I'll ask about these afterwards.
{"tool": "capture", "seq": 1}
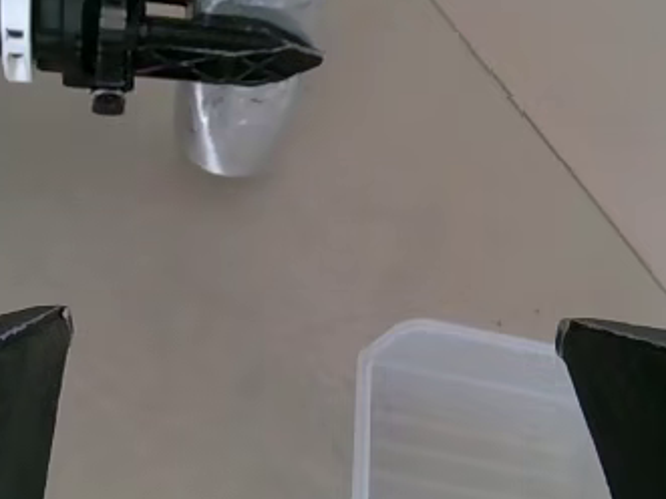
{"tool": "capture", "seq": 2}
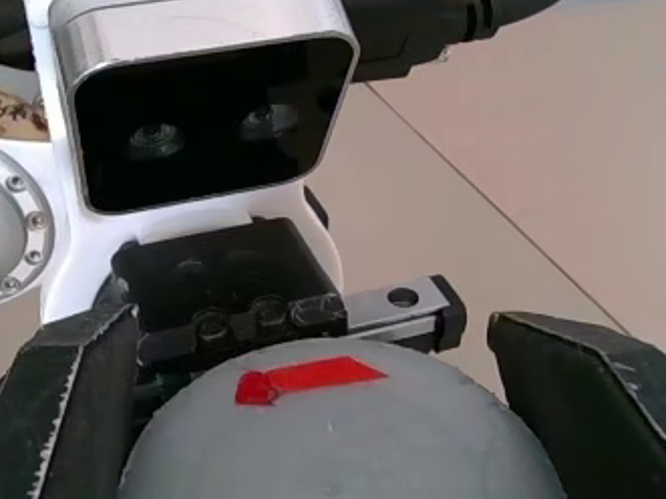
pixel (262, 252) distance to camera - 15 cm
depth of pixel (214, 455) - 8 cm
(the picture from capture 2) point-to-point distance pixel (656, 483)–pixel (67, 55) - 9 cm
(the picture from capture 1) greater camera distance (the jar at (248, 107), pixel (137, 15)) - the jar at (248, 107)
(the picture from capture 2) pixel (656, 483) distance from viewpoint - 7 cm
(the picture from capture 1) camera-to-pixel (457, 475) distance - 29 cm
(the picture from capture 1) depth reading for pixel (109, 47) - 28 cm
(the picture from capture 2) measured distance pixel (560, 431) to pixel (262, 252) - 8 cm
